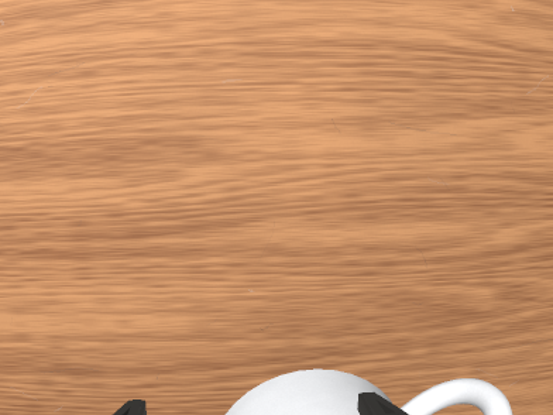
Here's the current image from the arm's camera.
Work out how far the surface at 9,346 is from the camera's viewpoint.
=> 21.0 centimetres
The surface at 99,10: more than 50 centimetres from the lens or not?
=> No
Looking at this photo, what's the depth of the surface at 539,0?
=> 20.7 centimetres
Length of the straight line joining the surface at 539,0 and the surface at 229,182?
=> 15.0 centimetres
